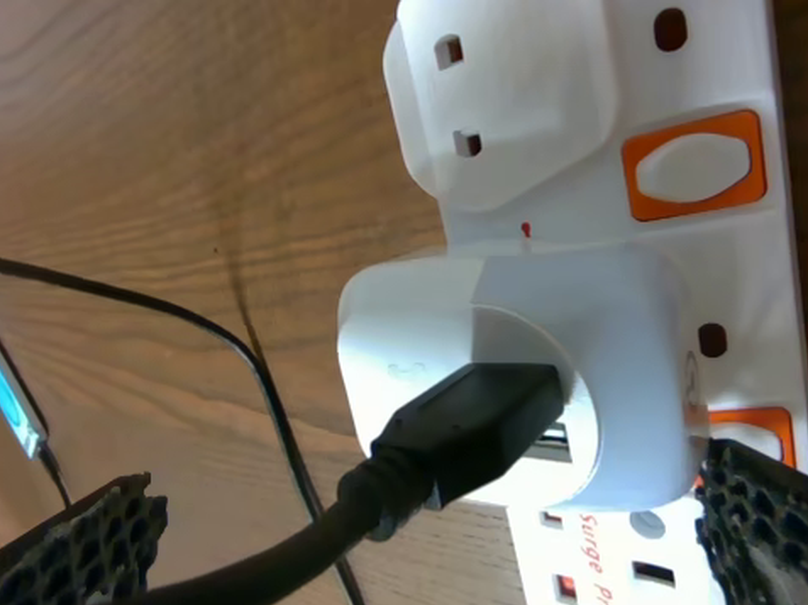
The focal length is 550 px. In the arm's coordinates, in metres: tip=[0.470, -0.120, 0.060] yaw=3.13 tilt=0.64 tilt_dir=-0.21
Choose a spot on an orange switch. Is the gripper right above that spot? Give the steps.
Orange switch: at (695, 166)
Spot straight below the gripper: (558, 368)
Error right in the picture ≈ 0.029 m
Error up in the picture ≈ 0.056 m
Picture right, in the arm's axes = (cos(yaw), sin(yaw)) = (cos(3.13), sin(3.13)) = (-1.000, 0.012)
Picture up, in the arm's axes = (-sin(yaw), cos(yaw)) = (-0.012, -1.000)
Move = error right * picture right + error up * picture up = 0.029 * (-1.000, 0.012) + 0.056 * (-0.012, -1.000) = (-0.030, -0.056) m
Goal = tip + move = (0.470, -0.120) + (-0.030, -0.056) = (0.440, -0.176) m
Distance to move = sqrt((-0.030)^2 + (-0.056)^2) = 0.064 m
Lined up (within 0.02 m)? 0.064 >= 0.02, so no
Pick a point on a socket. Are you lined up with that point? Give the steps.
Socket: at (681, 68)
Spot straight below the gripper: (558, 368)
Error right in the picture ≈ 0.025 m
Error up in the picture ≈ 0.072 m
Picture right, in the arm's axes = (cos(yaw), sin(yaw)) = (cos(3.13), sin(3.13)) = (-1.000, 0.012)
Picture up, in the arm's axes = (-sin(yaw), cos(yaw)) = (-0.012, -1.000)
Move = error right * picture right + error up * picture up = 0.025 * (-1.000, 0.012) + 0.072 * (-0.012, -1.000) = (-0.026, -0.072) m
Goal = tip + move = (0.470, -0.120) + (-0.026, -0.072) = (0.444, -0.192) m
Distance to move = sqrt((-0.026)^2 + (-0.072)^2) = 0.077 m
Lined up (within 0.02 m)? 0.077 >= 0.02, so no
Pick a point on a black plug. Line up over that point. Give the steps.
Black plug: at (481, 424)
Spot straight below the gripper: (558, 368)
Error right in the picture ≈ 0.019 m (measured parallel to the ground, though from here the point appears left of the landing spot)
Error up in the picture ≈ 0.027 m (measured parallel to the ground, though from here the point appears below the landing spot)
Picture right, in the arm's axes = (cos(yaw), sin(yaw)) = (cos(3.13), sin(3.13)) = (-1.000, 0.012)
Picture up, in the arm's axes = (-sin(yaw), cos(yaw)) = (-0.012, -1.000)
Move = error right * picture right + error up * picture up = 0.019 * (-1.000, 0.012) + 0.027 * (-0.012, -1.000) = (-0.019, -0.027) m
Goal = tip + move = (0.470, -0.120) + (-0.019, -0.027) = (0.451, -0.147) m
Distance to move = sqrt((-0.019)^2 + (-0.027)^2) = 0.033 m
Already lined up (within 0.02 m)? 0.033 >= 0.02, so no
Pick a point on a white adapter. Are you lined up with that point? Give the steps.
White adapter: at (614, 356)
Spot straight below the gripper: (558, 368)
Error right in the picture ≈ 0.028 m
Error up in the picture ≈ 0.030 m
Picture right, in the arm's axes = (cos(yaw), sin(yaw)) = (cos(3.13), sin(3.13)) = (-1.000, 0.012)
Picture up, in the arm's axes = (-sin(yaw), cos(yaw)) = (-0.012, -1.000)
Move = error right * picture right + error up * picture up = 0.028 * (-1.000, 0.012) + 0.030 * (-0.012, -1.000) = (-0.028, -0.030) m
Goal = tip + move = (0.470, -0.120) + (-0.028, -0.030) = (0.442, -0.150) m
Distance to move = sqrt((-0.028)^2 + (-0.030)^2) = 0.041 m
Lined up (within 0.02 m)? 0.041 >= 0.02, so no
